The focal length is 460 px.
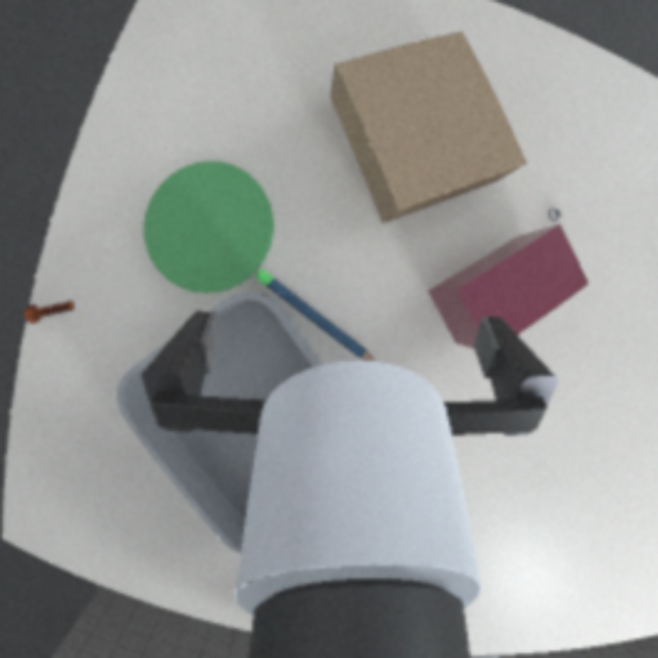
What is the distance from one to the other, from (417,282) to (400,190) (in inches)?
3.06

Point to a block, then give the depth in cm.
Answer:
[512,285], 25.6 cm

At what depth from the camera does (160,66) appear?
294mm

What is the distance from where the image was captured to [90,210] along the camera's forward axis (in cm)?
29.9

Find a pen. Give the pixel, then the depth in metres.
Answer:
(312, 315), 0.305 metres

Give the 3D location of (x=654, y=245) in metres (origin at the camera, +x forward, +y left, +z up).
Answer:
(0.328, -0.283, 0.062)

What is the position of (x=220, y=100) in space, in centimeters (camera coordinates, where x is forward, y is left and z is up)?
(29.9, 7.9, 16.3)

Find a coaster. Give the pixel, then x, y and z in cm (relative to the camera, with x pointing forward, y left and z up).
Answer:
(208,228), at (30.1, 8.2, 6.8)

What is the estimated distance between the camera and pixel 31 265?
3.127 ft

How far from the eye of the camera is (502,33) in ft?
1.008

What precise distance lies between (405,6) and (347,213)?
182mm

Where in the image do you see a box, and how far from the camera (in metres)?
(422, 123), 0.257 metres

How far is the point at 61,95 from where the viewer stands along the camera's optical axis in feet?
3.035

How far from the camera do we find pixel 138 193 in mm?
300

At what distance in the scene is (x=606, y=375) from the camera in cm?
33.2

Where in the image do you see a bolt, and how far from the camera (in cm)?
(46,310), 29.2 cm

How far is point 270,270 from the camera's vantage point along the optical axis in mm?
310
